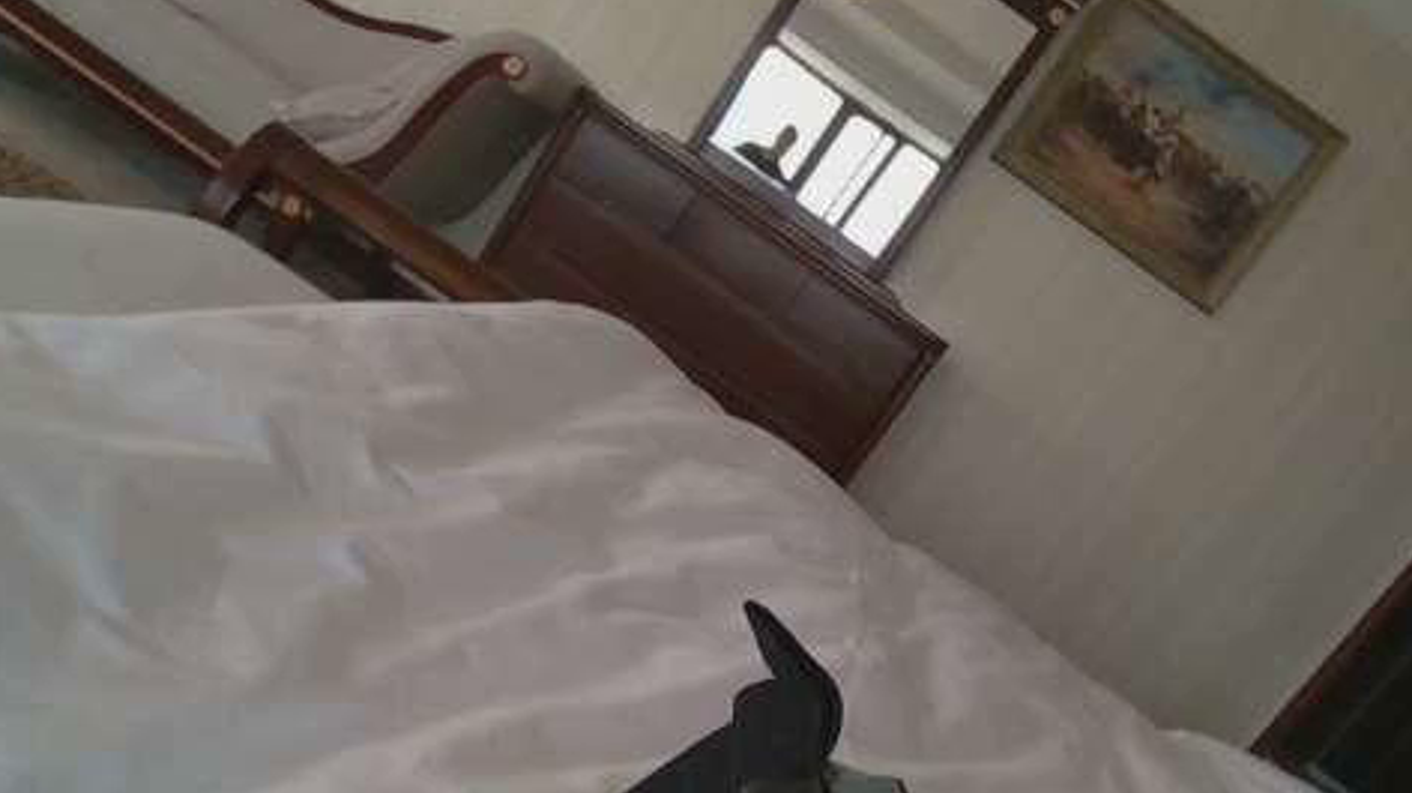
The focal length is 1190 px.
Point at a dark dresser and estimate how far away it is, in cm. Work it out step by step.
Pixel: (623, 225)
Edge pixels: (531, 180), (907, 397)
Apparent size = √((907 - 531)² + (397 - 180)²) = 434 px
True size ≈ 112.5 cm
Depth = focal length × true size / apparent size = 1190 × 112.5 / 434 = 308.5 cm
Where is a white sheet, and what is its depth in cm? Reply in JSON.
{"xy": [225, 638], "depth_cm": 44.4}
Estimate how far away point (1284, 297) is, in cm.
342.0
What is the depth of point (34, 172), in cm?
260.5
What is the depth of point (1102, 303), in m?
3.46
